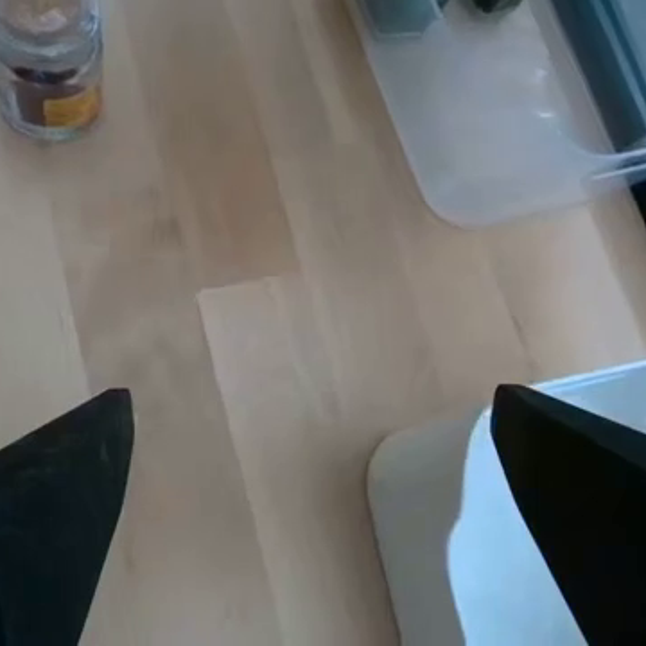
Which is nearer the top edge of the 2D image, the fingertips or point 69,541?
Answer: The fingertips are closer to the top edge than point 69,541.
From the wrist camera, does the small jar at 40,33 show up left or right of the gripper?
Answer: That's left.
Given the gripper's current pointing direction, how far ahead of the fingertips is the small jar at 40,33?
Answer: 10.9 centimetres more.
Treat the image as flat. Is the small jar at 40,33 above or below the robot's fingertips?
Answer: In the image, the small jar at 40,33 is above the robot's fingertips.
